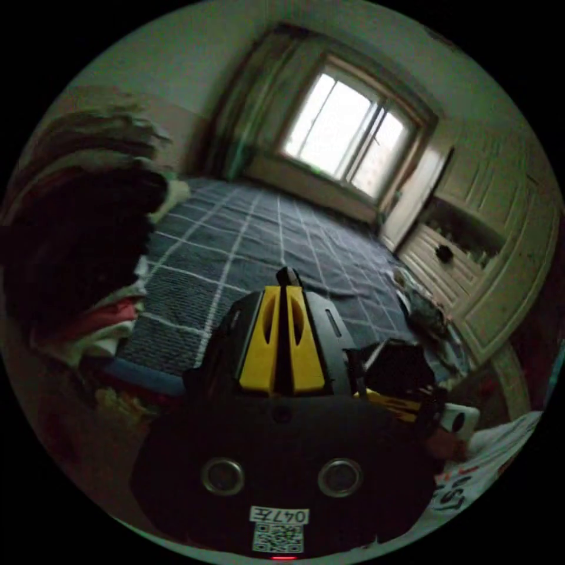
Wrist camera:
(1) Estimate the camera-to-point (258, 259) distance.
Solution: 73.6 cm
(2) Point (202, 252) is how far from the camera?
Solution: 61.9 cm
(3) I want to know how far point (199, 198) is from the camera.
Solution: 104.5 cm
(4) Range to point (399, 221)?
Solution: 208.4 cm
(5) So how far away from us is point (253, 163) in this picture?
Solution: 200.9 cm
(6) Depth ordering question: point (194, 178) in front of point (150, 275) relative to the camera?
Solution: no
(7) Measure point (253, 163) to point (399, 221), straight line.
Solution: 236.4 cm
